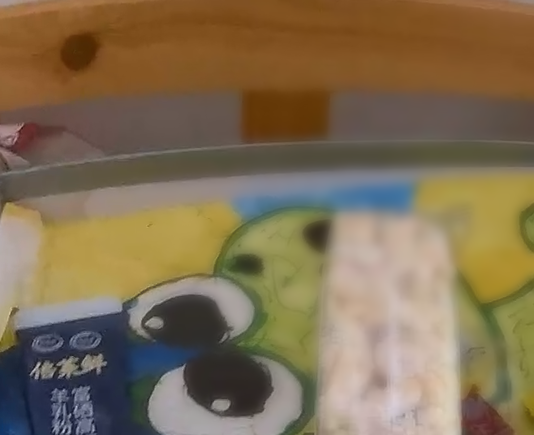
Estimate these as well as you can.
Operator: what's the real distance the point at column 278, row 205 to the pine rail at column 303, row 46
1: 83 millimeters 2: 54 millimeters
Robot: 1
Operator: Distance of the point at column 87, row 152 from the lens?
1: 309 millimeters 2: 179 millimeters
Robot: 1
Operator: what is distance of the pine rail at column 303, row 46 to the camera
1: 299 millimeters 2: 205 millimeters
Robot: 1
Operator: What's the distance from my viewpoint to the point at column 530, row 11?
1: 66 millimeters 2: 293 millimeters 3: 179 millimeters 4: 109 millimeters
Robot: 2
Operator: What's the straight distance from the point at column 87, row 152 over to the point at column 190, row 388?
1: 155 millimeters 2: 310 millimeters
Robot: 1
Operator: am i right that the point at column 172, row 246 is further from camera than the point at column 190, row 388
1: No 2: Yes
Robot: 2
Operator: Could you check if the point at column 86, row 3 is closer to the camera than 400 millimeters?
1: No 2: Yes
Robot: 2
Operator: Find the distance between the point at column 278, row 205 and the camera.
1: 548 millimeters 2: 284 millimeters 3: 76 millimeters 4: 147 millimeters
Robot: 2
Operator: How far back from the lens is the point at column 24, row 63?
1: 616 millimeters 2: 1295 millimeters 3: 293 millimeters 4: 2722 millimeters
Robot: 3
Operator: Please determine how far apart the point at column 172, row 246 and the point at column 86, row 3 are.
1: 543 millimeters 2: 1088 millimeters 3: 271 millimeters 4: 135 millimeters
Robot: 4
